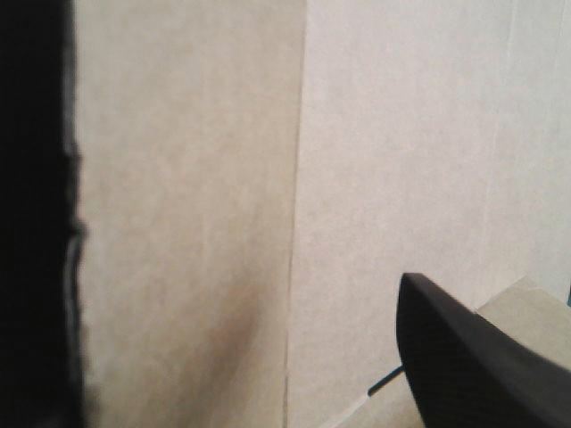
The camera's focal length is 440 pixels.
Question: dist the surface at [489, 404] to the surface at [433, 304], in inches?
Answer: 1.1 in.

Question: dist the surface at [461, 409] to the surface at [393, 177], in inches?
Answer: 5.0 in.

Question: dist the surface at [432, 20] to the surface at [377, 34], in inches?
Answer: 1.6 in.

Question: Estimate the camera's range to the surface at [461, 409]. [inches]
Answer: 3.3 in.

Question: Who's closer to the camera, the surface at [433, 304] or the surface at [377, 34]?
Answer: The surface at [433, 304].

